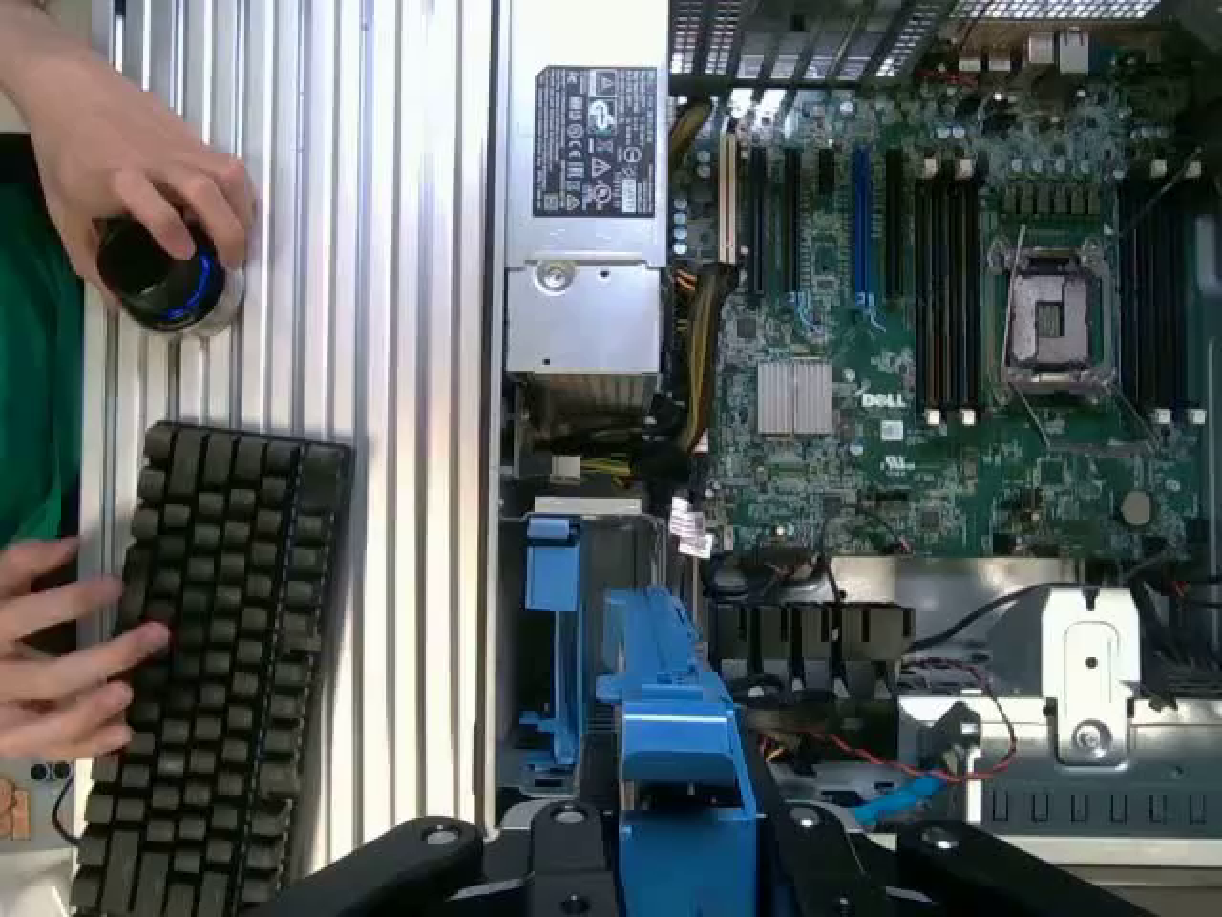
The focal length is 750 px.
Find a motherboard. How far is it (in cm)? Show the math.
Pixel: (917, 285)
Edge pixels: (936, 555), (940, 79)
Apparent size = √((940 − 936)² + (555 − 79)²) = 476 px
Actual size ≈ 28.7 cm
Distance from the camera = focal length × actual size / apparent size = 750 × 28.7 / 476 = 45.2 cm
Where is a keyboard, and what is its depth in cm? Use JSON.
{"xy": [212, 650], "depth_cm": 43.4}
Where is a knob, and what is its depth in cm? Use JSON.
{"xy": [168, 281], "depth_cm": 41.5}
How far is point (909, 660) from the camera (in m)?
0.414
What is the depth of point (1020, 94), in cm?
44.7
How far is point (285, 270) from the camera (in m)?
0.478
